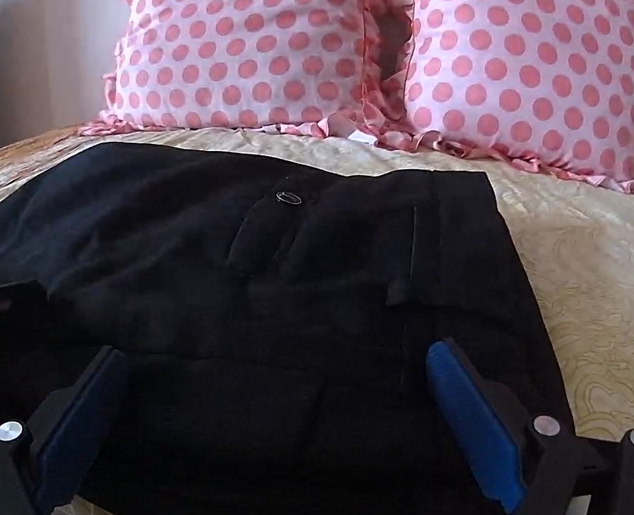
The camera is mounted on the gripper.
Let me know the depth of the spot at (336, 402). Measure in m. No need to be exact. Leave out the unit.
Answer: 0.10
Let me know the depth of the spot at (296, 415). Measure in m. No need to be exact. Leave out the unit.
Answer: 0.10
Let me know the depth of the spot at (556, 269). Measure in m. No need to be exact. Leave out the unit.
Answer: 0.21
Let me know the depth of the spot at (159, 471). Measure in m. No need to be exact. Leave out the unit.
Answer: 0.09
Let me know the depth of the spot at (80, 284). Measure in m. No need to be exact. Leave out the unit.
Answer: 0.14
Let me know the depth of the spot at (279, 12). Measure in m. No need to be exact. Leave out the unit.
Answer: 0.45
